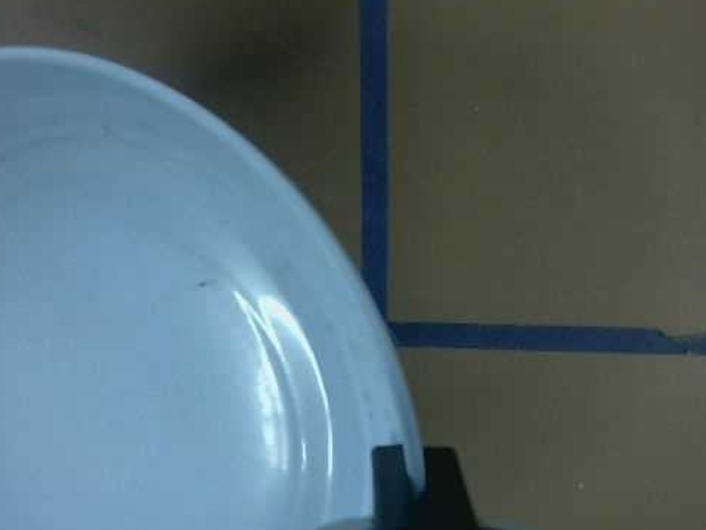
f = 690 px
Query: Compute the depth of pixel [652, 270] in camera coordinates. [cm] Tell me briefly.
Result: Close to 24.8 centimeters.
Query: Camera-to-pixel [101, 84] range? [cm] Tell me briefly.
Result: Approximately 15.2 centimeters.
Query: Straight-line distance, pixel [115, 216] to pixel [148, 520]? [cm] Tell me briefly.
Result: They're about 8.1 centimeters apart.
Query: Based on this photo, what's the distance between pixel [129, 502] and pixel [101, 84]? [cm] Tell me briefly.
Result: approx 10.8 centimeters
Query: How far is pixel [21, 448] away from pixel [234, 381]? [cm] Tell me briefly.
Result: It's about 6.3 centimeters.
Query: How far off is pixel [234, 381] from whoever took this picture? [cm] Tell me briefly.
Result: The camera is 17.6 centimeters from pixel [234, 381].
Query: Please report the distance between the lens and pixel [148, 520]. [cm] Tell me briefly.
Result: About 18.4 centimeters.
